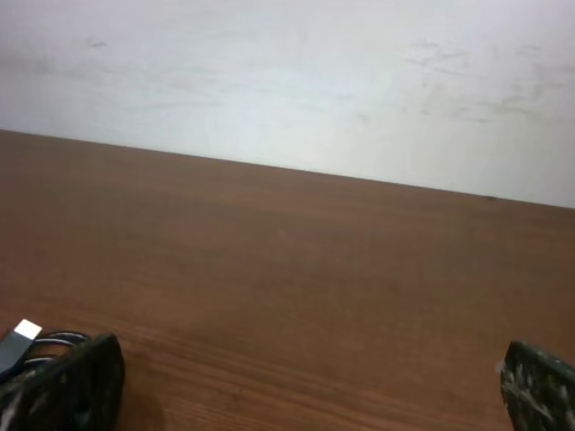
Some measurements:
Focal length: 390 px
Please report the distance between the lens and the spot at 292,384. Give it in meters. No need to be exact.
~0.29m
What depth would a depth sensor at the camera report for the spot at 230,195, in meters? No need to be exact.
~0.57m
Which one's further back, the spot at 23,139 or the spot at 356,256?
the spot at 23,139
How far away from the viewer does the spot at 254,109 sit, in meters? No need to be exact.
~0.63m
From this vantage point, how far off is the spot at 95,89, in meters? No need to be exact.
~0.70m
distance from camera to the spot at 350,139, in meters? No need to be exact.
~0.60m
